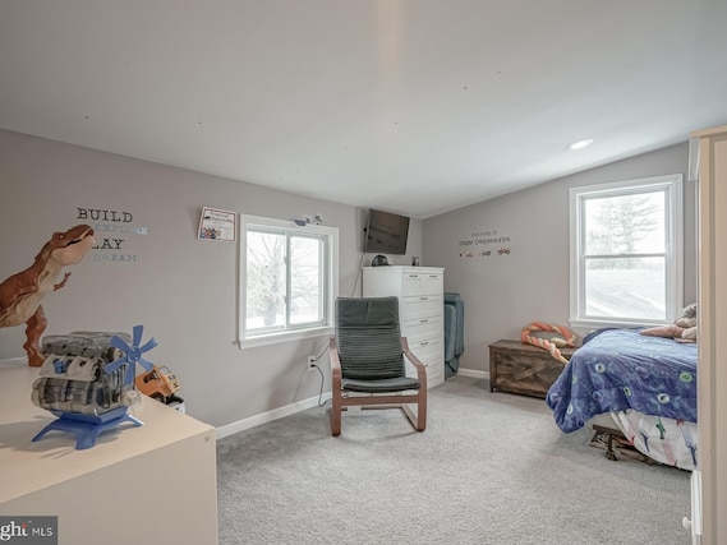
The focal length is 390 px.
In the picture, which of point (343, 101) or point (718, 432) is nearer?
point (718, 432)

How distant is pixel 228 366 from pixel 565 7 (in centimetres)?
296

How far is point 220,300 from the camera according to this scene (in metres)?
2.93

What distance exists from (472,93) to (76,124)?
2.11 metres

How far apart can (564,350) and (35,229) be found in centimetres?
416

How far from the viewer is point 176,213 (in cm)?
267

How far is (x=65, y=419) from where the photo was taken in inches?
37.4

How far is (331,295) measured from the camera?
382cm

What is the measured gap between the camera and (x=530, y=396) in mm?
3827

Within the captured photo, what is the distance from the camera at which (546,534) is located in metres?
1.80

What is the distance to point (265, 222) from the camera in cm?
322

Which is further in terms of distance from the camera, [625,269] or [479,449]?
[625,269]

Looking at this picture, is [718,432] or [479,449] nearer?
[718,432]

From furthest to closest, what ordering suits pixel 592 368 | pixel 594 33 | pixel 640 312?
pixel 640 312 > pixel 592 368 > pixel 594 33

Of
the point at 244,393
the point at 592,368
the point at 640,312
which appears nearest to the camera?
the point at 592,368

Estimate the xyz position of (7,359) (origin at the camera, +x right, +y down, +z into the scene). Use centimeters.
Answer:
(-176, 43, 199)

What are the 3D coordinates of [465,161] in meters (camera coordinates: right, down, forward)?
(0.88, -0.95, 3.26)

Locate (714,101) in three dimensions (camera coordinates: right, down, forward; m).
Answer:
(2.55, -1.24, 2.70)

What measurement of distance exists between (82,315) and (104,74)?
131 cm

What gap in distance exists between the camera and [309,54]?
5.60 feet

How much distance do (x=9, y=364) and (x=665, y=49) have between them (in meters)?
3.58

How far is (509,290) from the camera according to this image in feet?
14.6

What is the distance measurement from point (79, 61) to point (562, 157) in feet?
11.5
